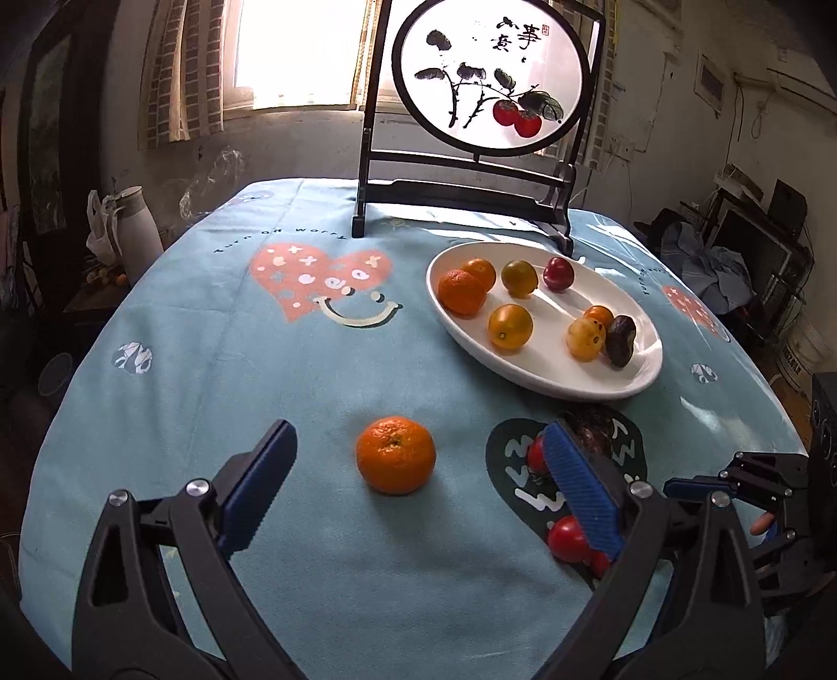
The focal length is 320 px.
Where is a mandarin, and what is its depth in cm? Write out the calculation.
Position in the image: (395, 454)
Endpoints: (355, 456), (436, 456)
Span in the image = 436 - 355 = 81 px
Physical span ~ 4.4 cm
Distance = focal length * physical span / span in the image = 320 * 4.4 / 81 = 17.4 cm
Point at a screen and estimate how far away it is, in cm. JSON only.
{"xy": [487, 79], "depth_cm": 36.0}
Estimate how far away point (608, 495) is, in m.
0.066
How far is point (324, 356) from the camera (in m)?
0.241
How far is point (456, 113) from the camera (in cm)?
40.2
